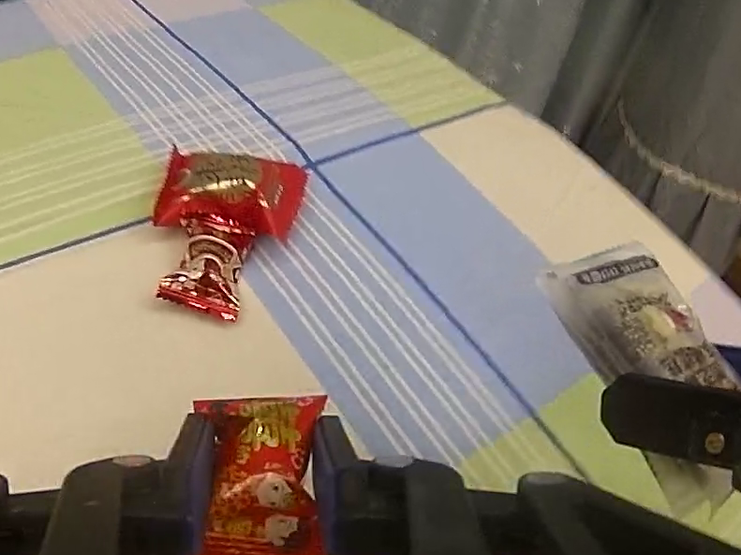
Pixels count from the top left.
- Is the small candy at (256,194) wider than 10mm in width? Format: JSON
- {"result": true}
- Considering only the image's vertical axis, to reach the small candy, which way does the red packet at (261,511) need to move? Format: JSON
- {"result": "up"}
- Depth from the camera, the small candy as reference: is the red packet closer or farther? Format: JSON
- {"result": "closer"}
